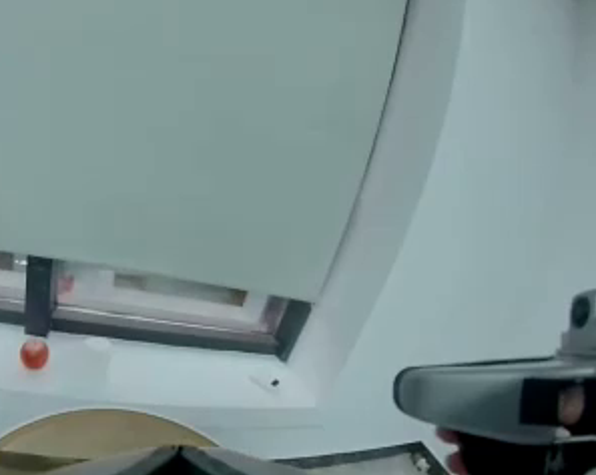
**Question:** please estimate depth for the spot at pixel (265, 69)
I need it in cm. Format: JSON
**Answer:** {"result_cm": 78.4}

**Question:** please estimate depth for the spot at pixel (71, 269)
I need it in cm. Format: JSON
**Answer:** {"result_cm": 80.2}

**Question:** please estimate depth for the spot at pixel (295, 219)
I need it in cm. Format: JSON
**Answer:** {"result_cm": 93.3}

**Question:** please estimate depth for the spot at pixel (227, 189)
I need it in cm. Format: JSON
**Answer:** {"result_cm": 80.1}

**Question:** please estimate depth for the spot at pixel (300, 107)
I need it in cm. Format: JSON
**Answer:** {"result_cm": 85.8}

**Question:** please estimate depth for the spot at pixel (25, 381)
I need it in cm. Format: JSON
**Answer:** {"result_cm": 46.5}

